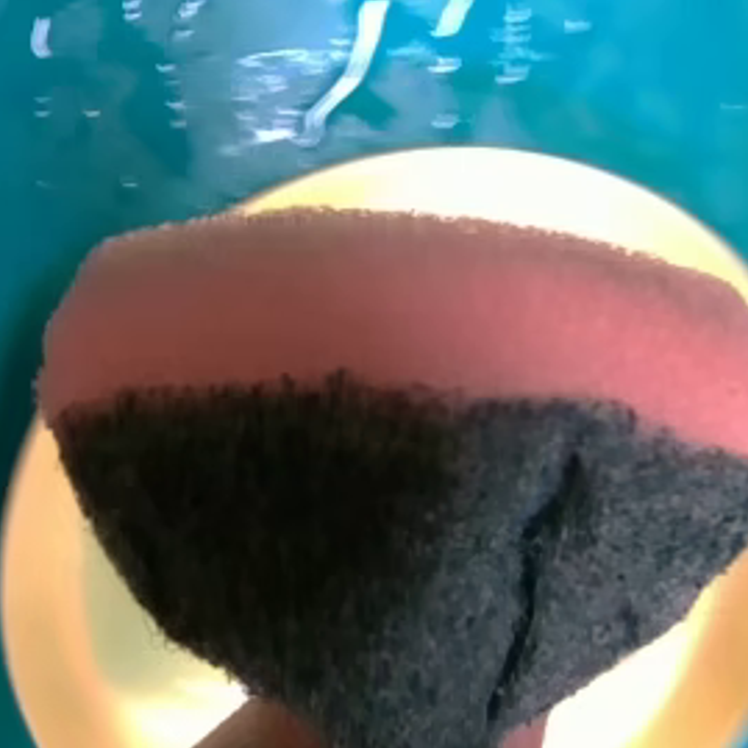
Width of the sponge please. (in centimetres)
5.0 cm or so.
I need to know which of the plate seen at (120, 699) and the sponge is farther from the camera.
The plate is the more distant one.
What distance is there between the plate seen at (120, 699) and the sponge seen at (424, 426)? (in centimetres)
Approximately 17.5 cm.
